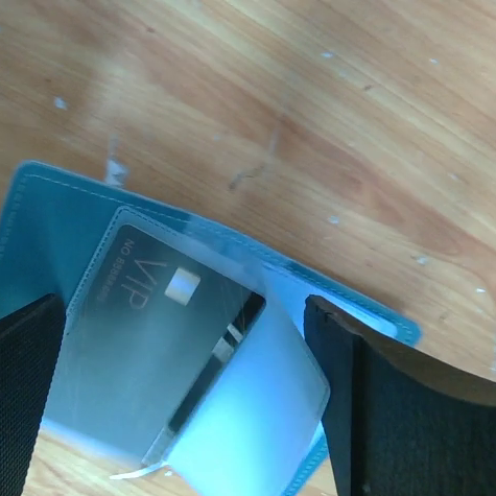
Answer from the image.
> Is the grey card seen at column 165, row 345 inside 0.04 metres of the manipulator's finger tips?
yes
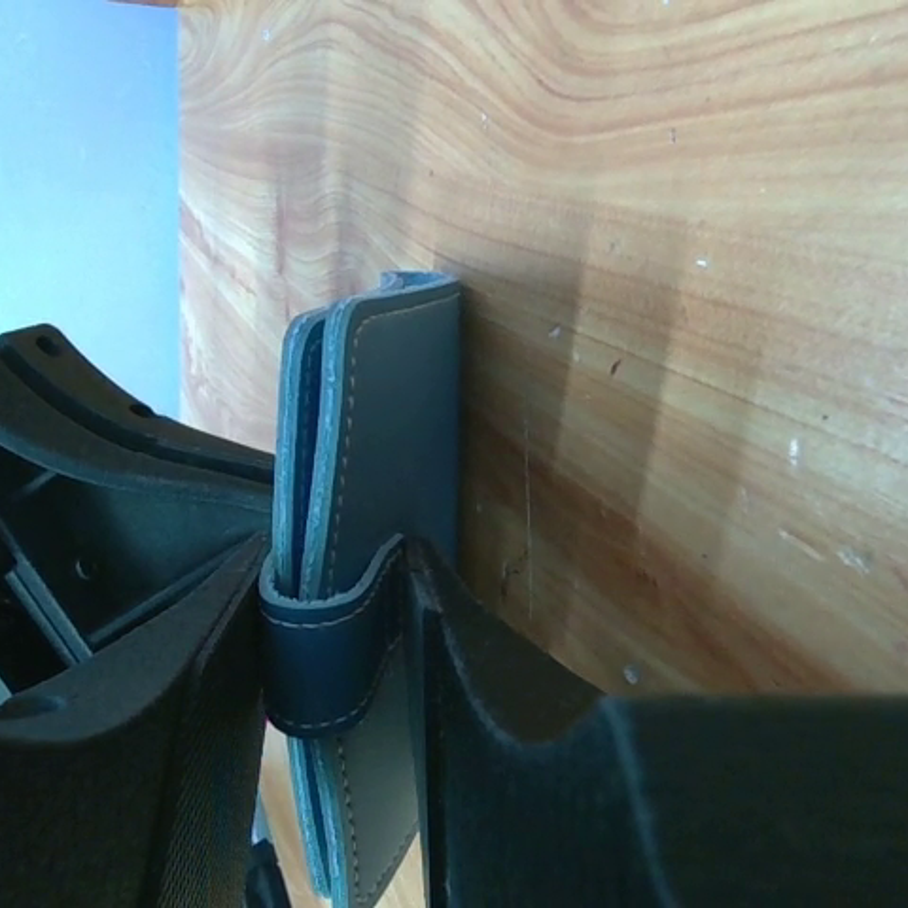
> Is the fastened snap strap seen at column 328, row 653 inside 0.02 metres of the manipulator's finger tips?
no
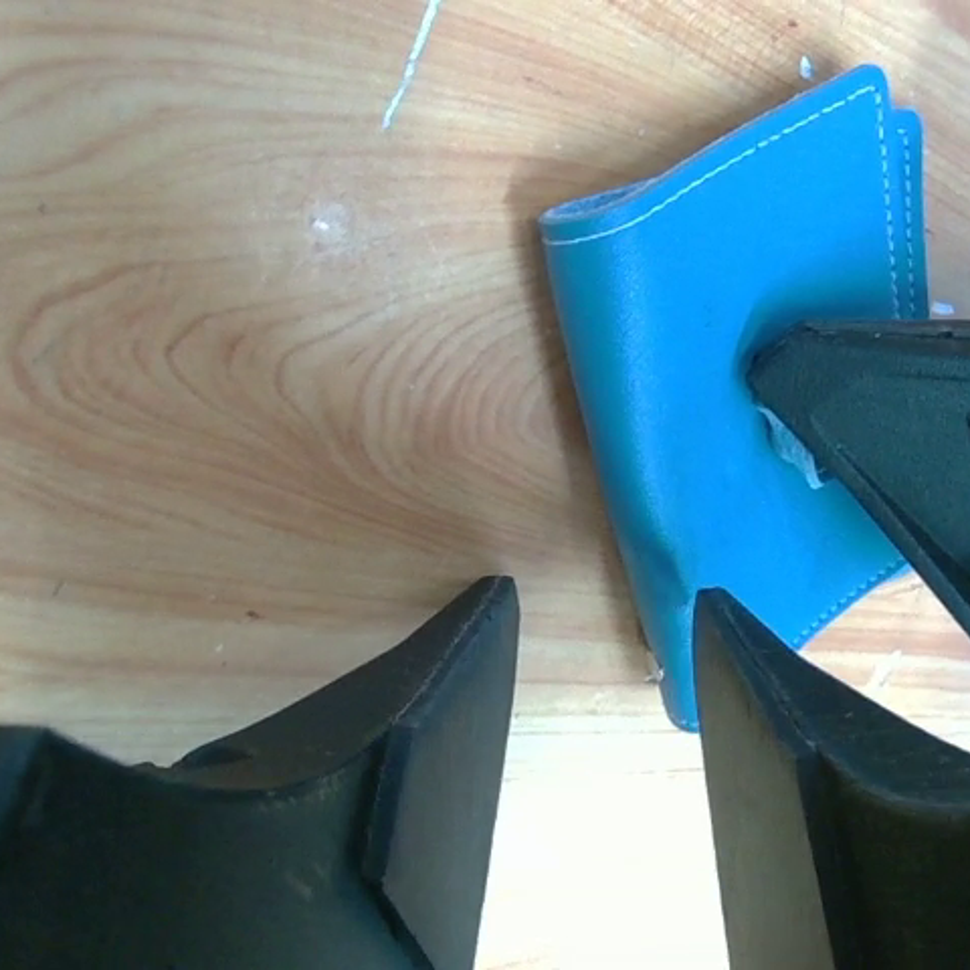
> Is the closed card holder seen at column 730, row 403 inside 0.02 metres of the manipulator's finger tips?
no
